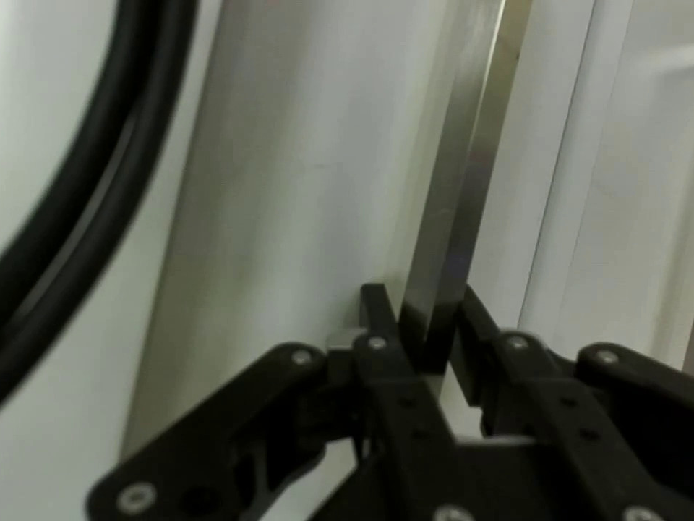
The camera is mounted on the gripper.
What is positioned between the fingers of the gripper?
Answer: A metallic bar
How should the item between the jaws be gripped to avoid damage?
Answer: Firmly but gently, without scratching its surface
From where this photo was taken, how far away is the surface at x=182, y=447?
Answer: 0.090 m
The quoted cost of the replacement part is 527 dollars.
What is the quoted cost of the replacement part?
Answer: The quoted cost of the replacement part is 527 dollars.
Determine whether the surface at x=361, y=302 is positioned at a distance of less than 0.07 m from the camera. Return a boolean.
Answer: false
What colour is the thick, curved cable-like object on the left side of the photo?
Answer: Black
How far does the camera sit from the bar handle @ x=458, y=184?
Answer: 0.163 m
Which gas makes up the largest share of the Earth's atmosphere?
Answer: Nitrogen
